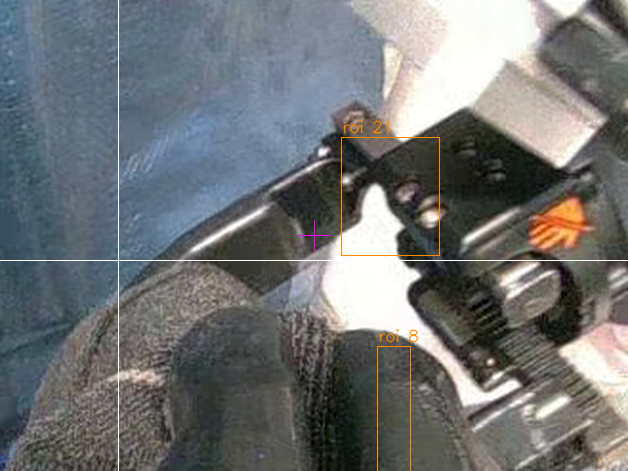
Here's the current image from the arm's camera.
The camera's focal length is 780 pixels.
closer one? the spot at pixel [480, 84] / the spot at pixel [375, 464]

the spot at pixel [375, 464]

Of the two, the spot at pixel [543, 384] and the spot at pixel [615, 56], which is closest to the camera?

the spot at pixel [615, 56]

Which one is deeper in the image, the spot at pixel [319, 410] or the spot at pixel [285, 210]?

the spot at pixel [285, 210]

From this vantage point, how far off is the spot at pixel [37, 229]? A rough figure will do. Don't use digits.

thirty centimetres

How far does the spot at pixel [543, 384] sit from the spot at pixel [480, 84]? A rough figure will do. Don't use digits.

six centimetres

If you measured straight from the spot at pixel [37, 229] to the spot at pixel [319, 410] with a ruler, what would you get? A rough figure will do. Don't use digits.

twenty-five centimetres

